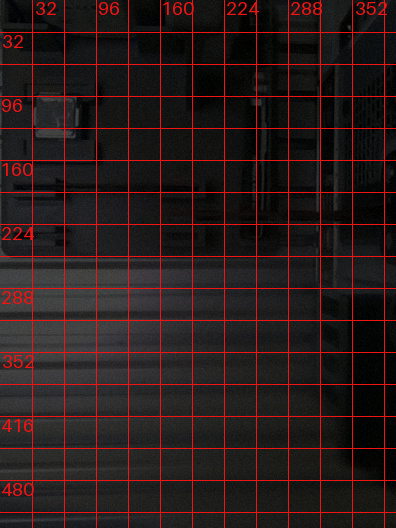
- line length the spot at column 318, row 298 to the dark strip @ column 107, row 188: 18.5cm.
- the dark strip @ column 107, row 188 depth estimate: 34.7cm.
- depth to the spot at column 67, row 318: 36.2cm.
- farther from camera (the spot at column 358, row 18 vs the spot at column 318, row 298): The spot at column 318, row 298.
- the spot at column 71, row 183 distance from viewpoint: 35.2cm.
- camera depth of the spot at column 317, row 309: 35.7cm.
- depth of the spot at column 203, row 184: 33.3cm.
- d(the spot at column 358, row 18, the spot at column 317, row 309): 21.3cm.
